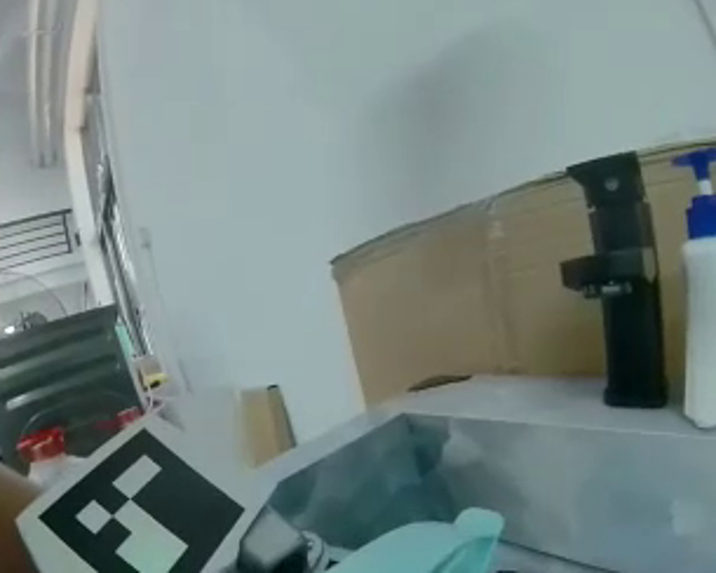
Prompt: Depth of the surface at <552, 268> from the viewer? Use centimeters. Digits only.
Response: 35.1

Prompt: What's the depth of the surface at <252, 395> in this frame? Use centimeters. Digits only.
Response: 95.3

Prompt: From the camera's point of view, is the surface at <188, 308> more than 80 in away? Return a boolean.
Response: False

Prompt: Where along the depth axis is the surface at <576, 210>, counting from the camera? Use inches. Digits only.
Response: 13.0

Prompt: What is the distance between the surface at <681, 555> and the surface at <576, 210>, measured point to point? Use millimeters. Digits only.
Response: 315

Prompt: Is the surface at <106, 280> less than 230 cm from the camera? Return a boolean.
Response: False

